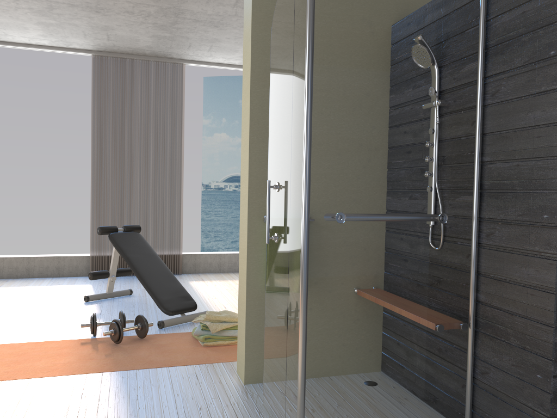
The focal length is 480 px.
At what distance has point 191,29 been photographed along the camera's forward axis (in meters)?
4.99

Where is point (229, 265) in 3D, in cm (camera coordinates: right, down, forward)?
(-67, 77, 655)

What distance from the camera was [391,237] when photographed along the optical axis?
205 cm

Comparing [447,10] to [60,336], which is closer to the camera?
[447,10]

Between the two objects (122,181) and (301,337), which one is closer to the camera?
(301,337)

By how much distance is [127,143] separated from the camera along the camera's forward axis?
6.04m

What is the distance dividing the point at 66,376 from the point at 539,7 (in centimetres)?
303

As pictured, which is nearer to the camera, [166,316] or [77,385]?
[77,385]

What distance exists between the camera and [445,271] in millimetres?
2140

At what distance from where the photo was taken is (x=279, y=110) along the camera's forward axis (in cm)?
225

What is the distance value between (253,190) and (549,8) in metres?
1.62

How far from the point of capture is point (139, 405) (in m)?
2.47

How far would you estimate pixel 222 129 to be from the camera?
3676 centimetres

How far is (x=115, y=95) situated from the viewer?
5.96 m

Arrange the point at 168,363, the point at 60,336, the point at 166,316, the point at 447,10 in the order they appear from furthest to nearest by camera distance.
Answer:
the point at 166,316 → the point at 60,336 → the point at 168,363 → the point at 447,10

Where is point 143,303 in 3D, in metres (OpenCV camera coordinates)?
(-1.31, 0.92, 4.66)

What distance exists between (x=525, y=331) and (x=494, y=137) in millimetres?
821

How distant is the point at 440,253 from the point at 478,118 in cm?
63

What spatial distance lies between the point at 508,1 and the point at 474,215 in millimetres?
916

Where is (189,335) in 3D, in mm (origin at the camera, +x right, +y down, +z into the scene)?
(-678, 964, 3677)

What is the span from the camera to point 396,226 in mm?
2059

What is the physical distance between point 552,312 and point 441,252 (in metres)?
0.48

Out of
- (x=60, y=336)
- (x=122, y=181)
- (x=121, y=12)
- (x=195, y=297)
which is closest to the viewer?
(x=60, y=336)
